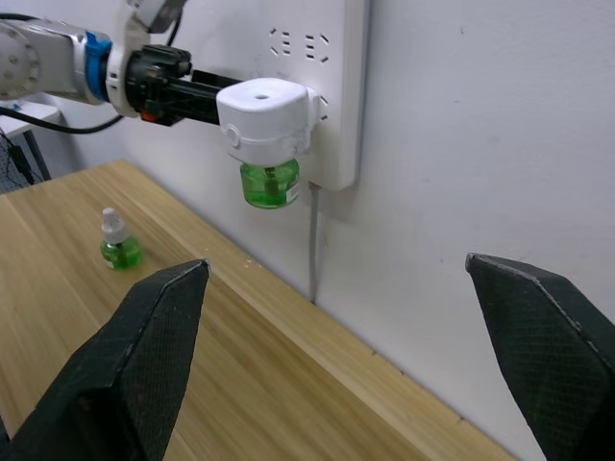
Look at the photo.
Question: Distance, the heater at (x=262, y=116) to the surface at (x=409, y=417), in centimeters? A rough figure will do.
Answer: around 31 cm

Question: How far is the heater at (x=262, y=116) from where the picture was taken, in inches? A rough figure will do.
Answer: around 9 in

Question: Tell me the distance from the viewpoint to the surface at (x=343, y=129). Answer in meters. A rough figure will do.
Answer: around 0.26 m

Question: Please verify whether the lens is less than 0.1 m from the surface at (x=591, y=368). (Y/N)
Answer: Y

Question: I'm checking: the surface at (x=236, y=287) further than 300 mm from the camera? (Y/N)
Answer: Y

